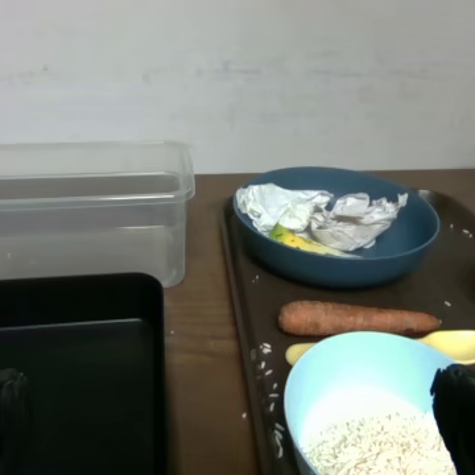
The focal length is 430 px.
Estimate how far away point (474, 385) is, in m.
0.083
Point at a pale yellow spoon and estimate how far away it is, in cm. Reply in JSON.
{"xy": [469, 345], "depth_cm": 32.3}
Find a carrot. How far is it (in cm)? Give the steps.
Position in the image: (310, 318)
Edges: (279, 318), (437, 318)
Size in pixels = 437 - 279 = 158 px
Physical size ~ 12.9 cm
Depth = focal length * physical size / size in pixels = 430 * 12.9 / 158 = 35.1 cm
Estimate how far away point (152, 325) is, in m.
0.347
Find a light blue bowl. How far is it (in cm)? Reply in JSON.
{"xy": [366, 368], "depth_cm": 27.6}
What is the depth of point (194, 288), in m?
0.394
